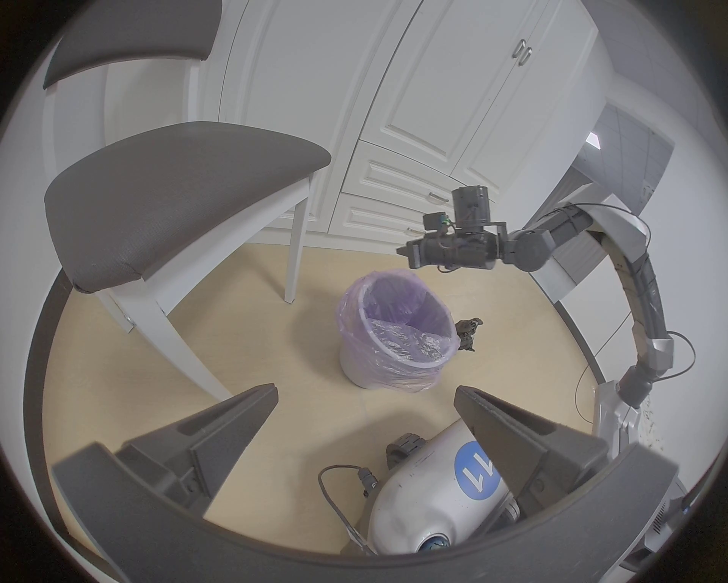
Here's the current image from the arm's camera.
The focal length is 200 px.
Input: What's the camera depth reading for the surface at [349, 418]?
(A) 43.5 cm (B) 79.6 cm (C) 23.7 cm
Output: (A)
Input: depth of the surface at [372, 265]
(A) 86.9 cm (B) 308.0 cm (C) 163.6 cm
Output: (A)
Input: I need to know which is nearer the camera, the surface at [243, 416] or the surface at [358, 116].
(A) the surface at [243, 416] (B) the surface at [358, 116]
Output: (A)
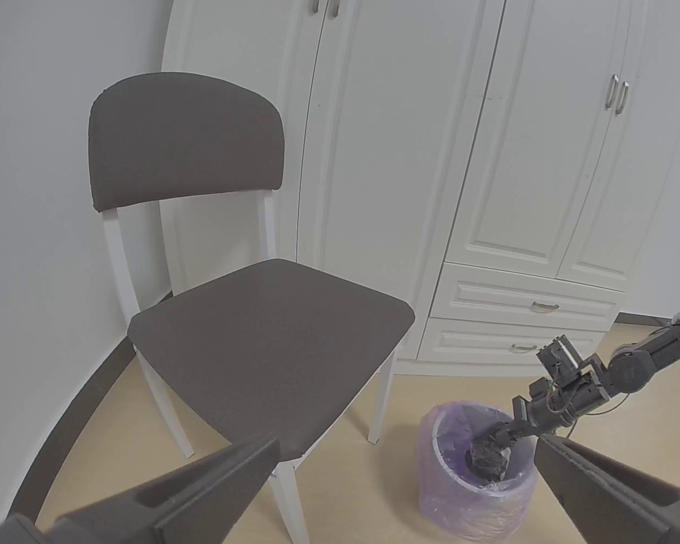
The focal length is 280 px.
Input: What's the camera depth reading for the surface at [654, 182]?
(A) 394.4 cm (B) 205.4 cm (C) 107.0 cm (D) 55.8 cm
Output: (D)
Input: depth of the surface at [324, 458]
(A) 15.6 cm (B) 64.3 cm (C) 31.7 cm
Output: (B)
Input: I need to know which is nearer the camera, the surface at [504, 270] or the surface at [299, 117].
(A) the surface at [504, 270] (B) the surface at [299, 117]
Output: (B)
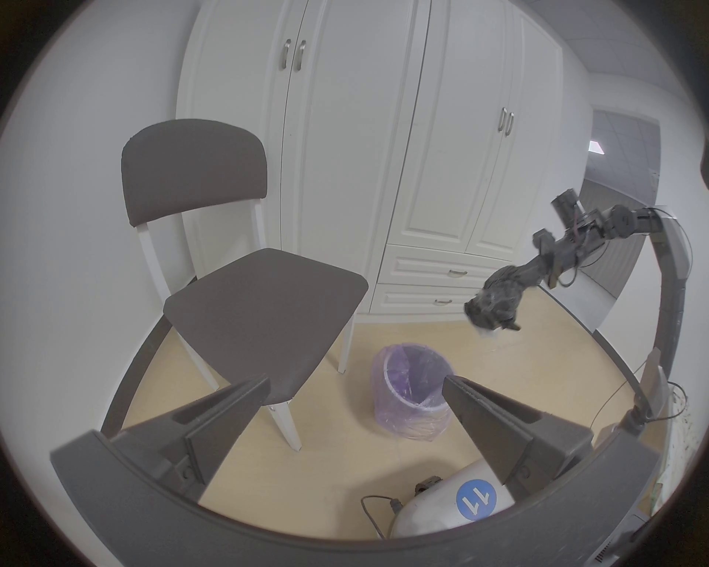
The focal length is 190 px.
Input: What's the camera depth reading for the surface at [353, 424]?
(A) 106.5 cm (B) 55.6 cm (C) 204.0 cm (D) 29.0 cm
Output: (B)
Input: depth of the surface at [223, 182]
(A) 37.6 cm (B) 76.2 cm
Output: (A)
